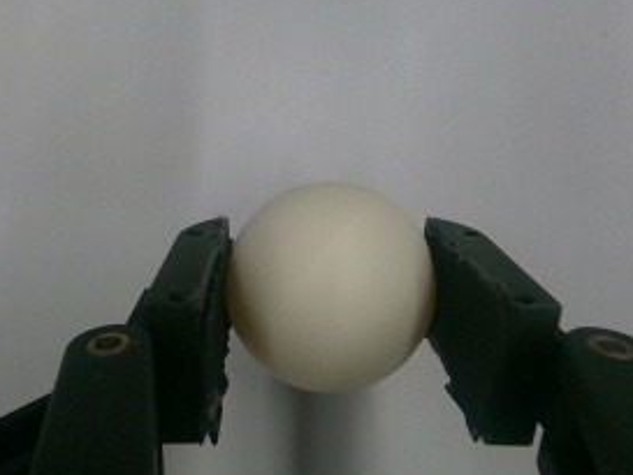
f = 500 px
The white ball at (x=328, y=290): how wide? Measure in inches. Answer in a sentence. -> Edge to edge, the white ball at (x=328, y=290) spans 1.4 inches.
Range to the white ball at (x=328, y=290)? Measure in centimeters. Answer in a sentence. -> In this image, the depth of the white ball at (x=328, y=290) is roughly 7.6 centimeters.
